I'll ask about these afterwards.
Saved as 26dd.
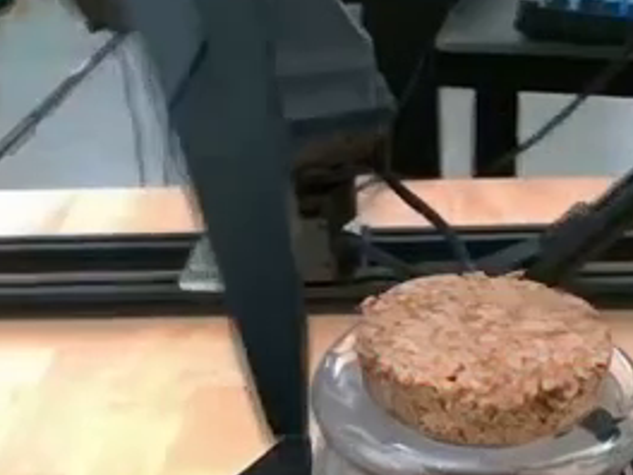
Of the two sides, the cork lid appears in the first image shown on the right.
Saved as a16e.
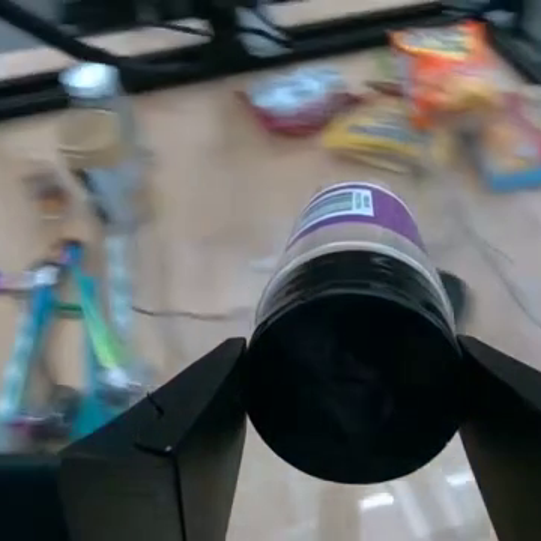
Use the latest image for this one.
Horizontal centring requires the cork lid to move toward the right.
